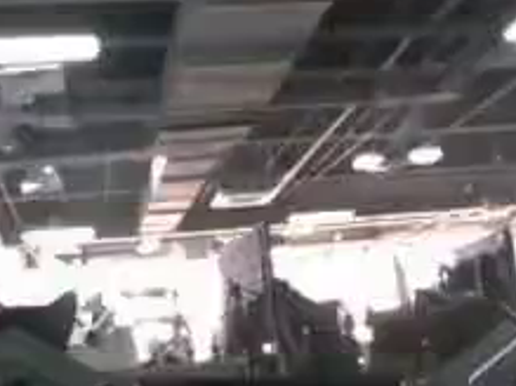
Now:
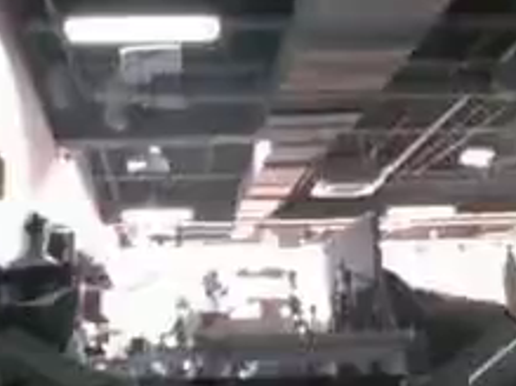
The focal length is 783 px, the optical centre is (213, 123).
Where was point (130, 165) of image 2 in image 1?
[24, 187]
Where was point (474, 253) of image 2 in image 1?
[378, 253]
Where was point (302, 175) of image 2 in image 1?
[201, 187]
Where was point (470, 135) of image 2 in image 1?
[361, 141]
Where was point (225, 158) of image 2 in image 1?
[122, 175]
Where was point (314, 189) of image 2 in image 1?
[214, 200]
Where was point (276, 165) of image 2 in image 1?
[174, 180]
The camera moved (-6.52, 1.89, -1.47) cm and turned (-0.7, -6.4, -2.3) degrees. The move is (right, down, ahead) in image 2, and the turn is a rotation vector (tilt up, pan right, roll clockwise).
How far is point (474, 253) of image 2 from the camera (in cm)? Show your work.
In image 1: (378, 253)
Lens distortion: small
With the camera's turn undone = (378, 253) rotated by (0.7, 6.4, 2.3) degrees = (466, 255)
Parallax in x = 466 - 474 = -8 px, too small to triangulate
Estimated depth: about 234.4 cm
